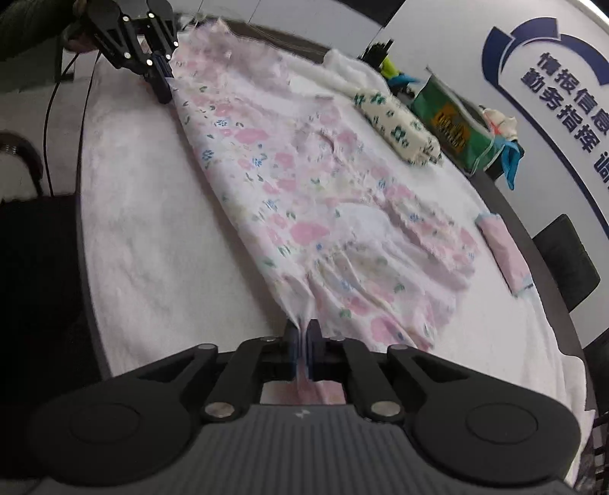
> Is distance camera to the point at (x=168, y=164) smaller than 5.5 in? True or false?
False.
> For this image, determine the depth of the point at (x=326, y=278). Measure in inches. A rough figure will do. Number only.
8
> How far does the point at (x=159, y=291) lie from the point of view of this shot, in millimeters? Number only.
157
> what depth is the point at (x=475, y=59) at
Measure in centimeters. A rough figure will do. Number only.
180
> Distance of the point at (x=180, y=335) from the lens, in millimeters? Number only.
150
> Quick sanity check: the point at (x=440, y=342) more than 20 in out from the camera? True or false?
False.
